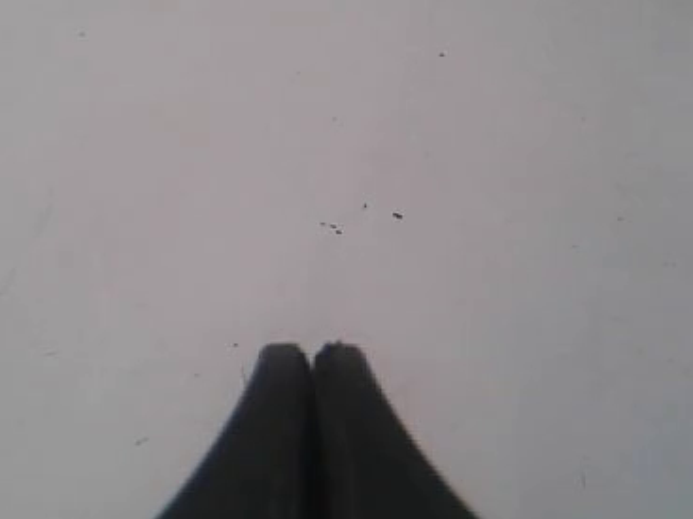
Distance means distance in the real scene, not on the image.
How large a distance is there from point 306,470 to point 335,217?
249 mm

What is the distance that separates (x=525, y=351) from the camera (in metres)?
0.298

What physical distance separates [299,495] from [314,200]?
10.28 inches

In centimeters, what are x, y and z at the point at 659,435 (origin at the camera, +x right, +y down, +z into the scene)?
(8.9, 4.9, 27.9)

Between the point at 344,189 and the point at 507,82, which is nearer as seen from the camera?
the point at 344,189

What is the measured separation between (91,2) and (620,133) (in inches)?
9.88

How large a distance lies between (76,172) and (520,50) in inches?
7.77

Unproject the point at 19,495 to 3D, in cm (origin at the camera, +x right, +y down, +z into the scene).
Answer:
(-9.2, 6.6, 26.6)

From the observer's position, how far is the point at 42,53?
1.339 feet

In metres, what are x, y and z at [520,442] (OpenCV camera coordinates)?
(0.049, 0.052, 0.277)

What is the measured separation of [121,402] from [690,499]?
0.163 metres

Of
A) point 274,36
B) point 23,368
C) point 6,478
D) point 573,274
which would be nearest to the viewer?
point 6,478

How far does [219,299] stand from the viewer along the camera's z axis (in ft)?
1.022

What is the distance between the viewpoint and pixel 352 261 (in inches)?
12.72

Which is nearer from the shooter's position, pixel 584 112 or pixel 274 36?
pixel 584 112

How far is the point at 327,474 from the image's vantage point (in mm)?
91

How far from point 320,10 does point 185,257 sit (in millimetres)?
163

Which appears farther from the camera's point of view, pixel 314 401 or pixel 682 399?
pixel 682 399

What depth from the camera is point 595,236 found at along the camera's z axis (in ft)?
1.087

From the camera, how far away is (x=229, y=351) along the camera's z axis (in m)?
0.298

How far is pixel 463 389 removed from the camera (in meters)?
0.288

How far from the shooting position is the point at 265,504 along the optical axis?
0.082 m

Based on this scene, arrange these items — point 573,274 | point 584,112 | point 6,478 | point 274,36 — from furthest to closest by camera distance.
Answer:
point 274,36 > point 584,112 > point 573,274 > point 6,478
